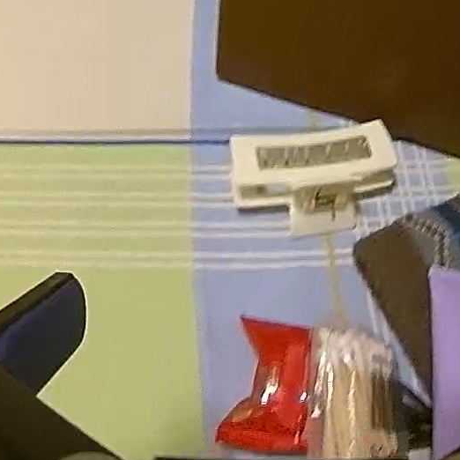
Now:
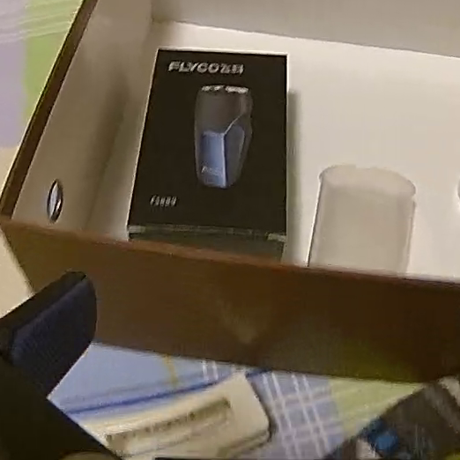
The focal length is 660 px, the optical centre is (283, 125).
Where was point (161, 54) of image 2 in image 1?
out of view
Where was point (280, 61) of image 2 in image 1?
out of view
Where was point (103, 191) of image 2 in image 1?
out of view
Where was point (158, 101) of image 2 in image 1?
out of view
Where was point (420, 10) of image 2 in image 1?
out of view
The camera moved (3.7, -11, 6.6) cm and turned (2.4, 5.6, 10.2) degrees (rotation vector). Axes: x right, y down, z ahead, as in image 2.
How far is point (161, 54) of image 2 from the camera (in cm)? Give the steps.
Match in image 1: out of view, so can't triangulate
Estimated depth ≈ 38.9 cm
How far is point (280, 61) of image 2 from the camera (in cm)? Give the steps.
Match in image 1: out of view, so can't triangulate
Estimated depth ≈ 39.3 cm
